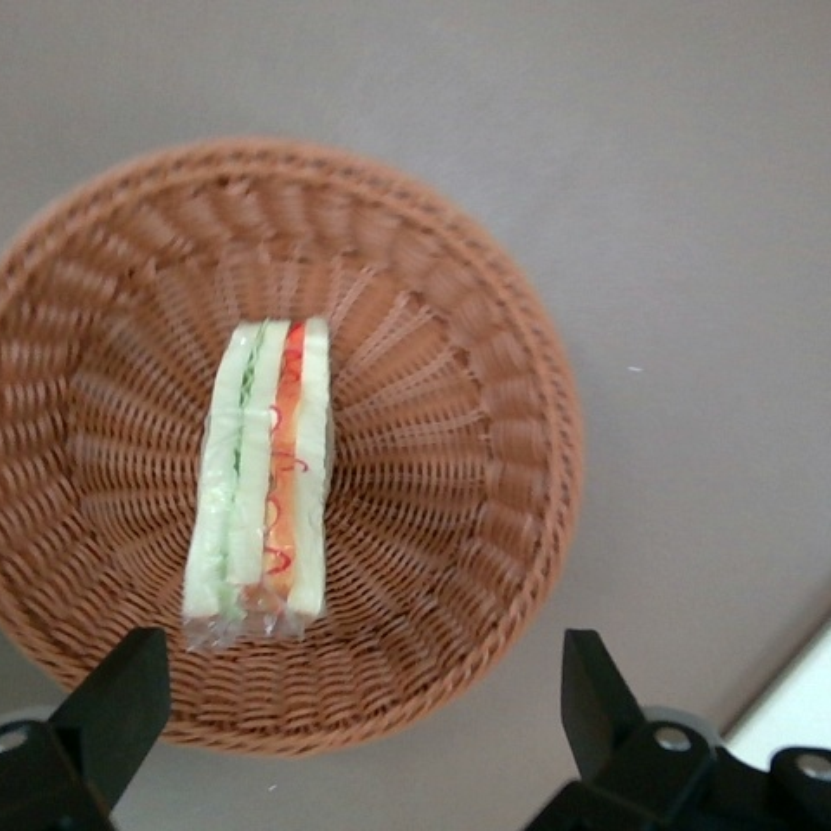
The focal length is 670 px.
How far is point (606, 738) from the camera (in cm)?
11.3
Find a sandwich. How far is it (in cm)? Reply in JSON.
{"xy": [264, 476], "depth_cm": 26.3}
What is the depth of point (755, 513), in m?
0.38
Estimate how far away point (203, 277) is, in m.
0.33
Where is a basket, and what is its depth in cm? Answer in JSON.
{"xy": [450, 295], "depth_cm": 32.2}
